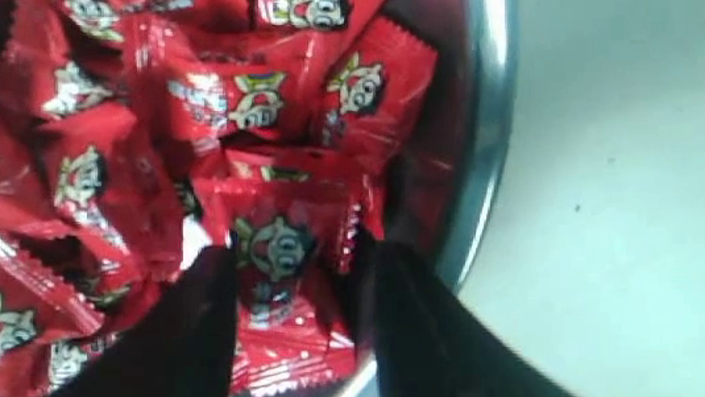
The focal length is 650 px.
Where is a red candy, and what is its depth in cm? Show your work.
Position in the image: (378, 85)
Opposite edges: (343, 151), (410, 34)
Size in pixels = √((410 − 343)² + (151 − 34)²) = 135 px
Actual size ≈ 2.8 cm
Distance from the camera = focal length × actual size ÷ size in pixels = 650 × 2.8 ÷ 135 = 13.5 cm
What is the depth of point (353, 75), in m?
0.140
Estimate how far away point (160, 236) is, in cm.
13.5
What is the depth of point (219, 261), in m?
0.106
